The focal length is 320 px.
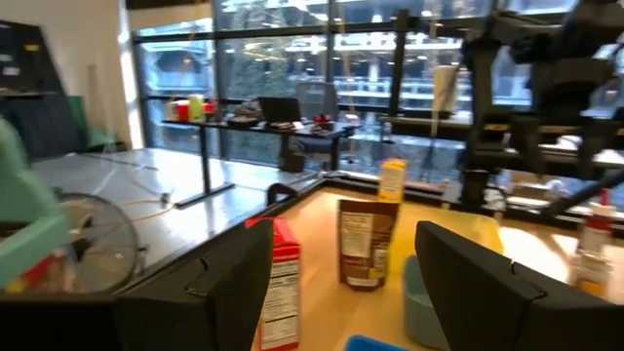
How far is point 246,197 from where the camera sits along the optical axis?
124.50 inches

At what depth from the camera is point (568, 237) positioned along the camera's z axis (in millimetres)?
596

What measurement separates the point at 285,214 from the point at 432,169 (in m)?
2.314

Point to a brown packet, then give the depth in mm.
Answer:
(366, 243), 414 mm

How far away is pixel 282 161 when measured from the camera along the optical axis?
3.673 metres

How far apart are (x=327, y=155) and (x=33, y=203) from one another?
2524 millimetres

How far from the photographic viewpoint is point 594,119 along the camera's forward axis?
385 mm

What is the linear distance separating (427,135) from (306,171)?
2505mm

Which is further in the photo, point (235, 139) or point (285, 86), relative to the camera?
point (235, 139)

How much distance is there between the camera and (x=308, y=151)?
2.845 metres

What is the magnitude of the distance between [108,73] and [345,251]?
4586 millimetres

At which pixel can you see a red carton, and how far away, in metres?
[283, 283], 0.291 metres

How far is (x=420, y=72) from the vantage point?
2.955m

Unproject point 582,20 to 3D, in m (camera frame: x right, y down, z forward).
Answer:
(0.322, -0.190, 0.376)

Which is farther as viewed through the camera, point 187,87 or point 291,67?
point 187,87

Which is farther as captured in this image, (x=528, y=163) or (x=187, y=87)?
(x=187, y=87)

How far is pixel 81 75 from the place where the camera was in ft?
12.152

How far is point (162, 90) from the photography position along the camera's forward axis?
4152 mm

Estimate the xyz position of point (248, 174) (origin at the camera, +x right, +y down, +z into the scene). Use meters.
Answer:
(-0.795, -0.057, 3.765)
